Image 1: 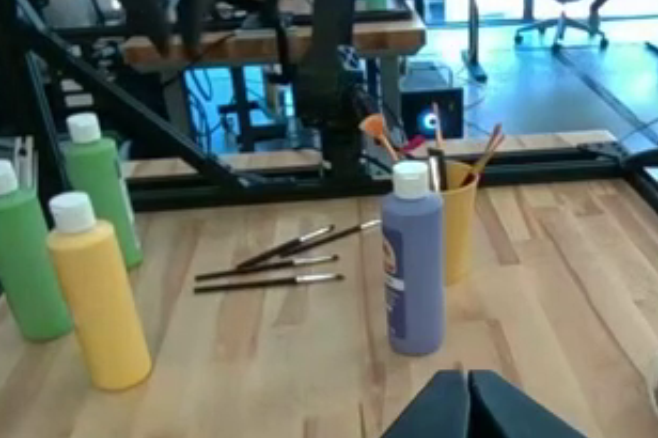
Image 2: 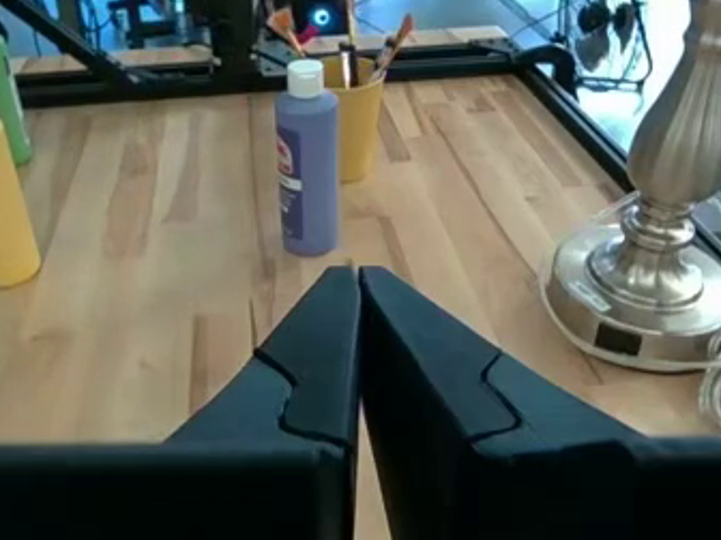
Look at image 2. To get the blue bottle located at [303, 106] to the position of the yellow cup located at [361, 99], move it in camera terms 2.1 in right, 0.7 in up and 4.5 in forward.
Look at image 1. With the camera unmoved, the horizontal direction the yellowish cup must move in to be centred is left.
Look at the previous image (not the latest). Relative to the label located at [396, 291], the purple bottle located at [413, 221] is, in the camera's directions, 0.5 in right, 2.1 in up and 1.7 in back.
